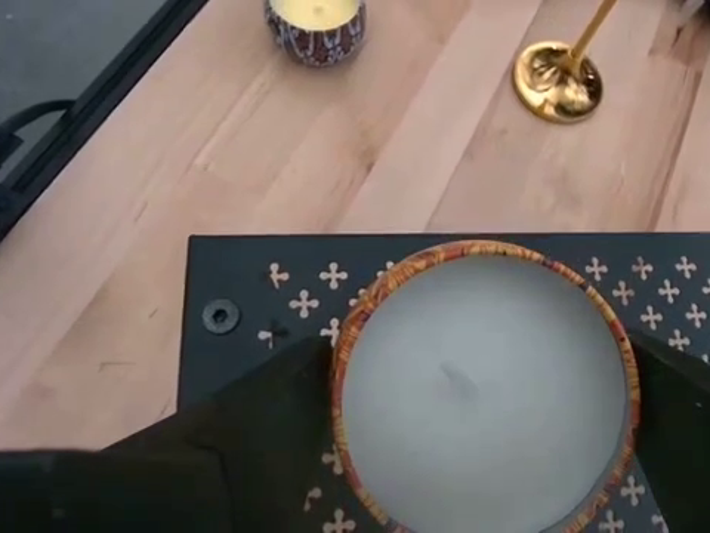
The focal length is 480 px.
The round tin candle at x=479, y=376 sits 16 millimetres from the gripper's fingertips.
